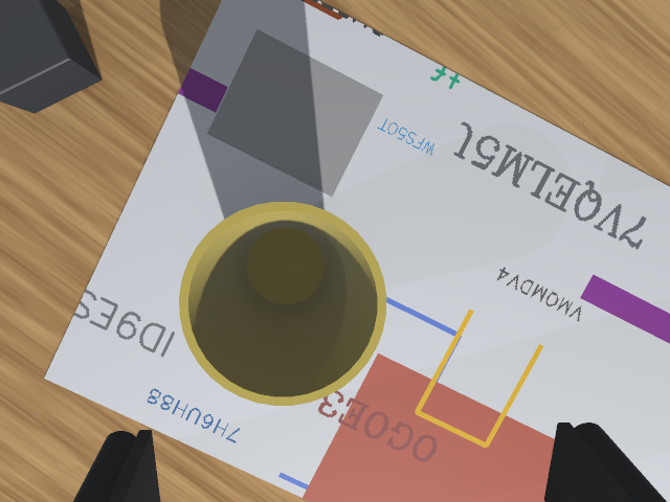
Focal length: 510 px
Looking from the camera, how much further away is the cup seen at (283, 303) than the block seen at (25, 51)?
A) 2.9 cm B) 5.5 cm

B)

How far apart, point to point, are the cup seen at (283, 303) and the block seen at (25, 51)?
A) 11.3 cm B) 16.7 cm

B)

distance camera the point at (609, 178)
A) 28.2 cm B) 59.4 cm C) 13.4 cm D) 6.4 cm

A)

What's the depth of the point at (327, 88) in this frame?
A) 16.3 cm B) 26.4 cm C) 42.8 cm D) 10.0 cm

B)

What's the 3D distance the point at (361, 93) to the point at (469, 364)?
A) 22.5 cm B) 15.7 cm

B)

Please verify whether the lens is less than 43 cm from the point at (469, 364).
A) No B) Yes

B)

